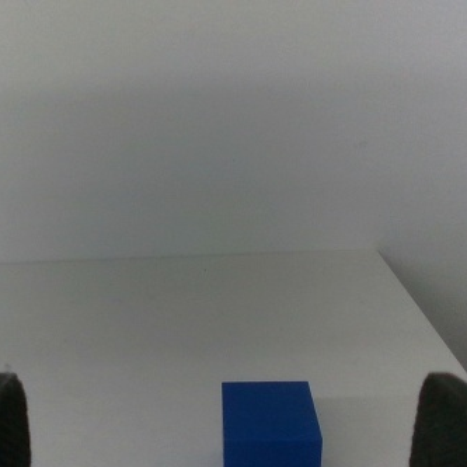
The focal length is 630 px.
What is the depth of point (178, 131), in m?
0.614
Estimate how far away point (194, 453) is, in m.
0.389
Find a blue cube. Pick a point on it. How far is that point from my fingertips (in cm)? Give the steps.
Where the fingertips would meet: pixel (217, 426), depth ≈ 11.9 cm
Blue cube: pixel (272, 441), depth ≈ 31.6 cm
Forward = object depth - fingertip depth = 31.6 - 11.9 = 19.7 cm
Right of the fingertips ≈ 3.9 cm
Down from the fingertips ≈ 6.0 cm
Straight-line distance = √(forward² + right² + down²) = √(19.7² + 3.9² + 6.0²) = 21.0 cm
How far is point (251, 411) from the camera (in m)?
0.337
